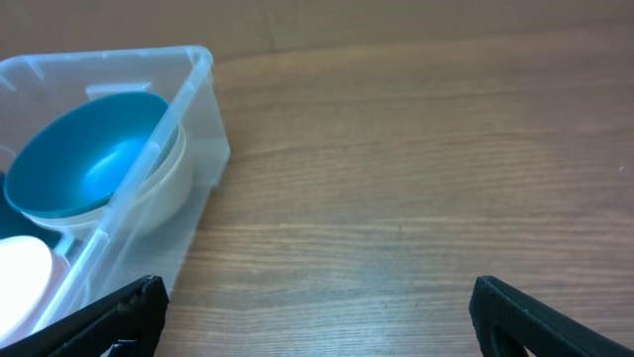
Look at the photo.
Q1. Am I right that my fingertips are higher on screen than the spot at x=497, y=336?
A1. Yes.

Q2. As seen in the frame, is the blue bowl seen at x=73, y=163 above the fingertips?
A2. Yes.

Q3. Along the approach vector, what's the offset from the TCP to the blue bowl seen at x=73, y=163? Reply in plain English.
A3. In the gripper's forward direction, the gap from the tips to the blue bowl seen at x=73, y=163 measures 26.4 cm.

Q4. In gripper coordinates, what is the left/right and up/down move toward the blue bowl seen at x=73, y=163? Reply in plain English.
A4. In the end effector's frame, pointing the fingers straight at the blue bowl seen at x=73, y=163 calls for a shift of 27.6 cm to the left and 6.5 cm down.

